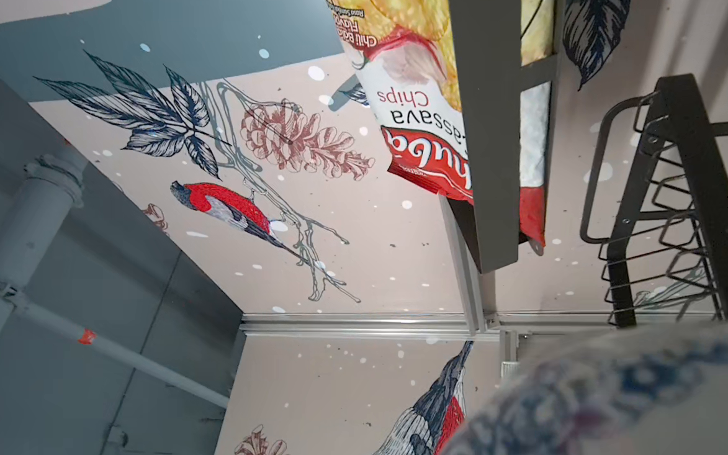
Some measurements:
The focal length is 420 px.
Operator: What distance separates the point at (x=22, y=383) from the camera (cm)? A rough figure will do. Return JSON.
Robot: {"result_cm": 236}
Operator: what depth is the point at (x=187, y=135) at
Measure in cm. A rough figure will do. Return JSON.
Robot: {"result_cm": 58}
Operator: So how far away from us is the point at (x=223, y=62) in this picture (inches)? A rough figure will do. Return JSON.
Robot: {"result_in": 19}
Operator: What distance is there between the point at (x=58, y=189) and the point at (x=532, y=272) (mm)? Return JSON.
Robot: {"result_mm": 1871}
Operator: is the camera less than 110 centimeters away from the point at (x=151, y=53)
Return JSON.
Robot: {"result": true}
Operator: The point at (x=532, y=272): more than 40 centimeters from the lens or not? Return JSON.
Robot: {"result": true}
